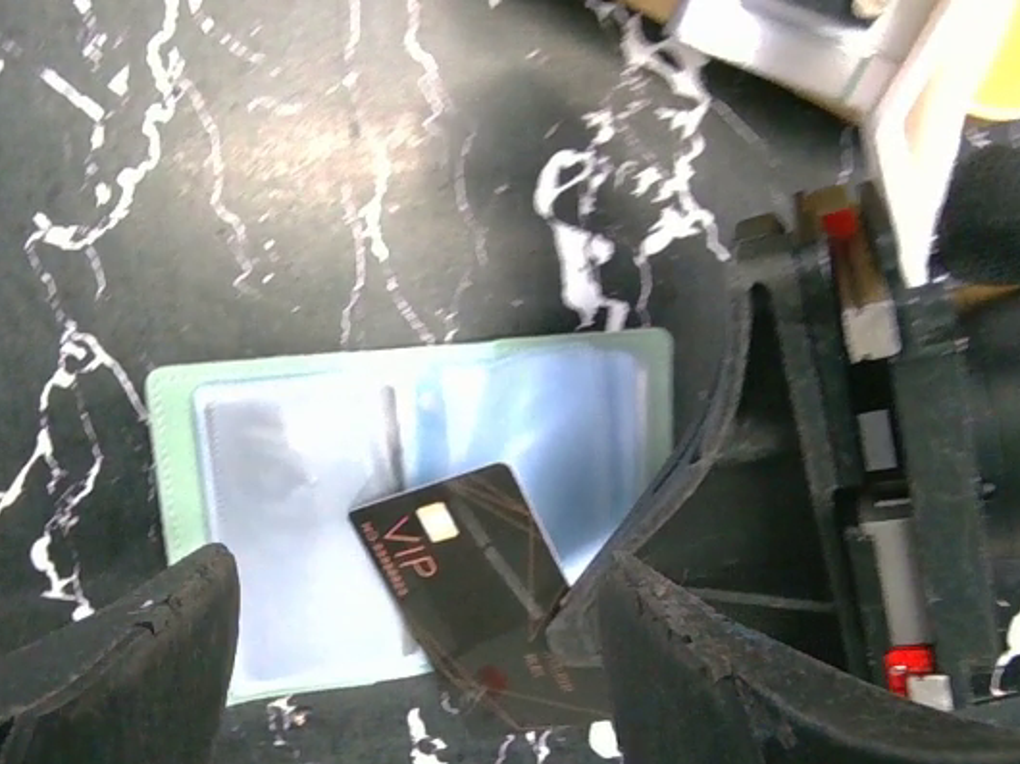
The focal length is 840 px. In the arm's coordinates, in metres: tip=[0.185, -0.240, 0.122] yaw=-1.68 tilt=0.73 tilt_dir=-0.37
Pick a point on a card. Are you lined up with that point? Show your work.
Card: pixel (457, 543)
Where the gripper would land if it went straight down: (339, 469)
Offset right in the image ≈ 0.031 m
Offset up in the image ≈ -0.019 m
Image right, in the arm's axes = (cos(yaw), sin(yaw)) = (cos(-1.68), sin(-1.68)) = (-0.109, -0.994)
Image up, in the arm's axes = (-sin(yaw), cos(yaw)) = (0.994, -0.109)
Move = offset right × image right + offset up × image up = 0.031 × (-0.109, -0.994) + (-0.019) × (0.994, -0.109) = (-0.022, -0.029) m
Target = tip + move = (0.185, -0.240) + (-0.022, -0.029) = (0.163, -0.269) m
Distance to move = √((-0.022)² + (-0.029)²) = 0.036 m
Lined up (within 0.02 m)? 0.036 ≥ 0.02, so no
